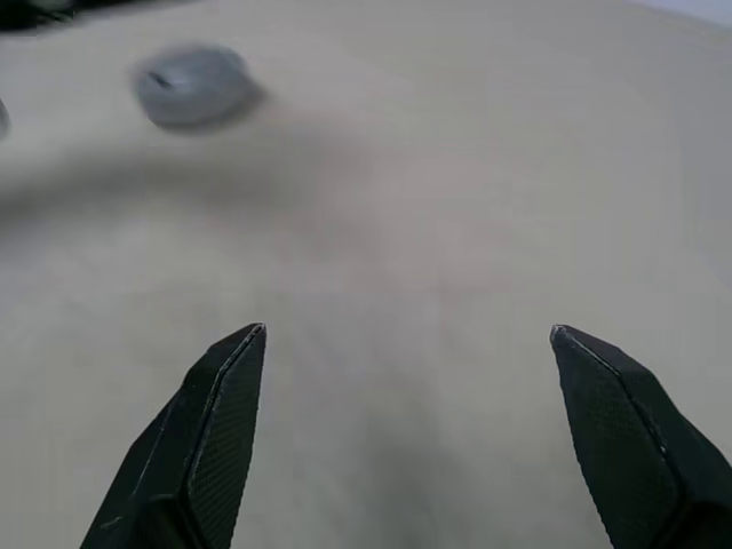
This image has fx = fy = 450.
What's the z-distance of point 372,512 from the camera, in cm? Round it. 13 cm.
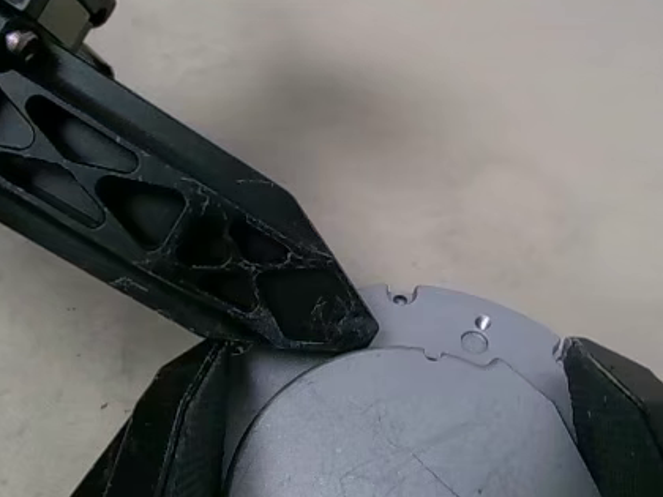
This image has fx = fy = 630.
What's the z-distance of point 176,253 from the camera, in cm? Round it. 9 cm.
